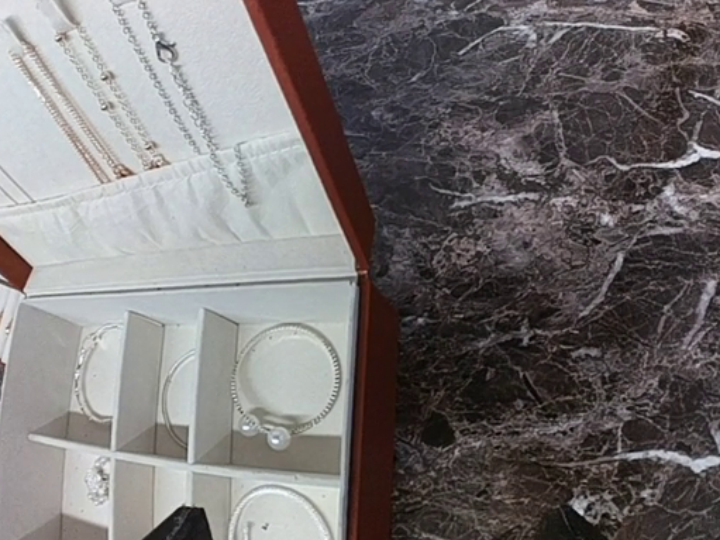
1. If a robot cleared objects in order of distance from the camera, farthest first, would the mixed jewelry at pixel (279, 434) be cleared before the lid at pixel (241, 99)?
yes
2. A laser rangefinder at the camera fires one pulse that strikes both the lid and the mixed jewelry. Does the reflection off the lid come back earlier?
yes
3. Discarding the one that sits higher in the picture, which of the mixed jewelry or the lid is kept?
the mixed jewelry
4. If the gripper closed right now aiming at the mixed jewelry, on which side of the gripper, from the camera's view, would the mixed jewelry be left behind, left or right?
left
